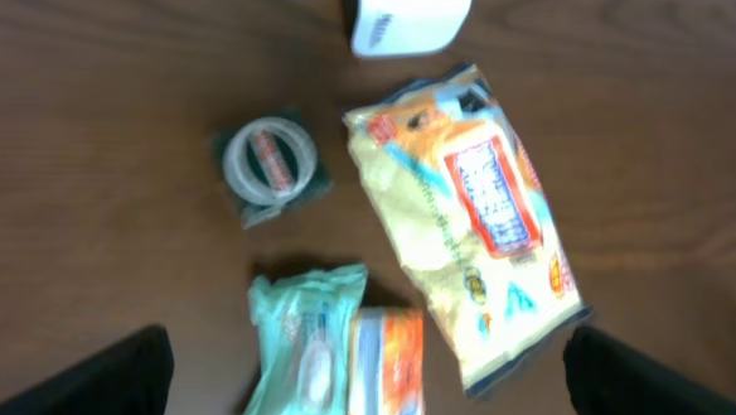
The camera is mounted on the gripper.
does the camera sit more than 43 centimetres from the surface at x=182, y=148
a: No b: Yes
a
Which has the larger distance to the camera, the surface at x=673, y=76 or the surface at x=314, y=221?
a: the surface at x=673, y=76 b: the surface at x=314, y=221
a
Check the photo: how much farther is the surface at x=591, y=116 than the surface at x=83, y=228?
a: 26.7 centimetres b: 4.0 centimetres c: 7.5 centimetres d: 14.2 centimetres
d
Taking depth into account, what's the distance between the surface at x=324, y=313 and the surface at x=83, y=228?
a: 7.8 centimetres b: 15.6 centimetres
b
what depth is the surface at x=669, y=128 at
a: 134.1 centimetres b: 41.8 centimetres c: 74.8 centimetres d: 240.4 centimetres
b
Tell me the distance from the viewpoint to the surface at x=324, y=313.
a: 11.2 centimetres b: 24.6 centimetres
b
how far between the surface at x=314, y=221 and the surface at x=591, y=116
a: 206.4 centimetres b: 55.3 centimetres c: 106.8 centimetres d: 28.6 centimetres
d
